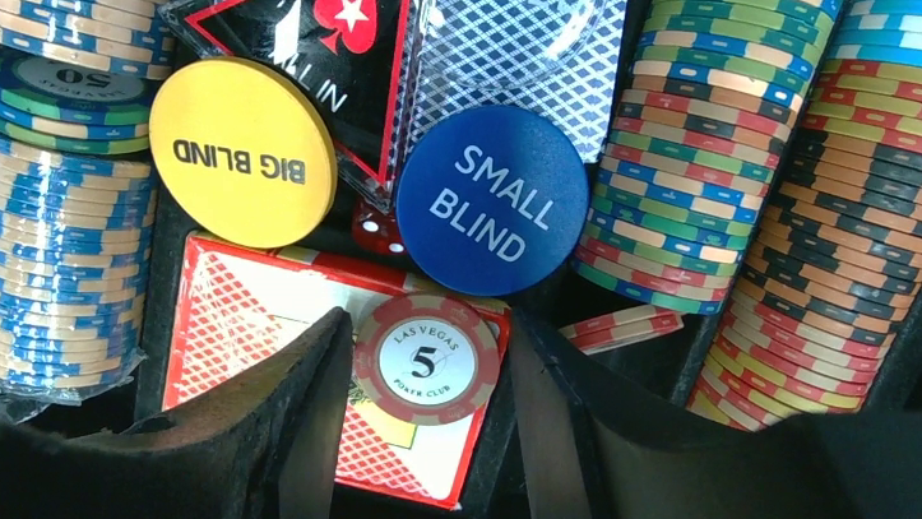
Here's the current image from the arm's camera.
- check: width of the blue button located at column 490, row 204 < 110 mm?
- Yes.
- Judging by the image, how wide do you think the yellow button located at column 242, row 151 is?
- About 46 mm across.
